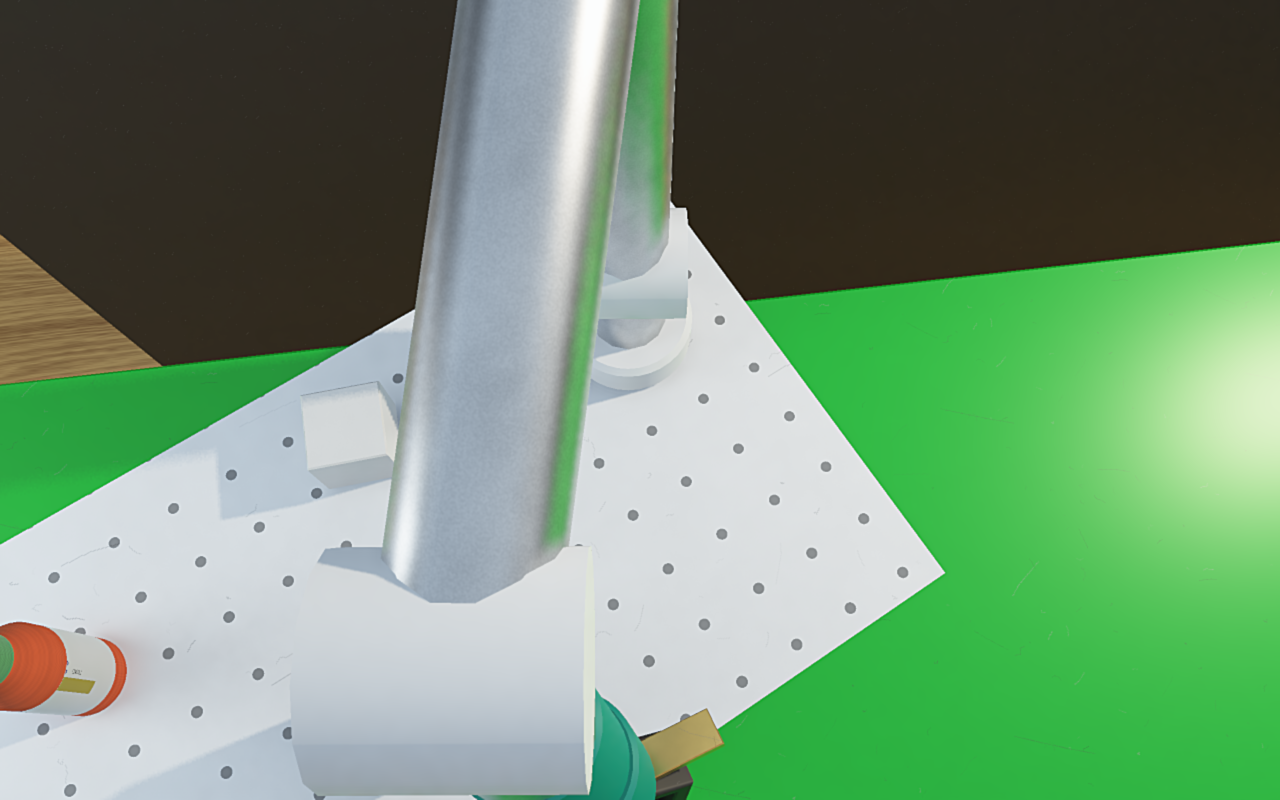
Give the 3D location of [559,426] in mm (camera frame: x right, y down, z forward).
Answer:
(-21, 7, 273)

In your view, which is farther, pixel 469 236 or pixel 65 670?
pixel 65 670

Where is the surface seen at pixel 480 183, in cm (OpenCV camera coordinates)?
(-4.1, -5.5, 26.8)

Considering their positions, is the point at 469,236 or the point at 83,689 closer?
the point at 469,236

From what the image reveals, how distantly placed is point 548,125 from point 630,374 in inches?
16.68

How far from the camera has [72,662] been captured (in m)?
0.596

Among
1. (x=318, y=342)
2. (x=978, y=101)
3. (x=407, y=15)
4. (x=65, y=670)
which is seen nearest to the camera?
(x=65, y=670)

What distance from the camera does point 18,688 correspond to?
0.562 metres

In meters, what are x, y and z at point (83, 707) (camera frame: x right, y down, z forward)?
(-0.333, 0.184, 0.627)

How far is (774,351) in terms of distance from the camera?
72.8 centimetres

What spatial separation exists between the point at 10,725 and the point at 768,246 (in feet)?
2.867

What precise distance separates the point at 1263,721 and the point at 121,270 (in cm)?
108.0

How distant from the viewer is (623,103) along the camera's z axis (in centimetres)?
29.0

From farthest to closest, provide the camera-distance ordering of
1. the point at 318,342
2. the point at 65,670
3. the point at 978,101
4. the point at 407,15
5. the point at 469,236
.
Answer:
the point at 318,342 → the point at 978,101 → the point at 407,15 → the point at 65,670 → the point at 469,236

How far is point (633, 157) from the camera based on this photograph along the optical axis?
503mm

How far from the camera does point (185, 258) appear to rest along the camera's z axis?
1.083 metres

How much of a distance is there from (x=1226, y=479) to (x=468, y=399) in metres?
0.617

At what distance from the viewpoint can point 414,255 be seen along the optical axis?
1137mm

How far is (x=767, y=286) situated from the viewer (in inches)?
52.31

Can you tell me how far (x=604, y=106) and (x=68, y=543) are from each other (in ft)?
1.879

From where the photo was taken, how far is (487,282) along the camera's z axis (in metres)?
0.266

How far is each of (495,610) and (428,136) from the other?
74.5 cm

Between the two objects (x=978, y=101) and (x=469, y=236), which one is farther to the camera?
(x=978, y=101)
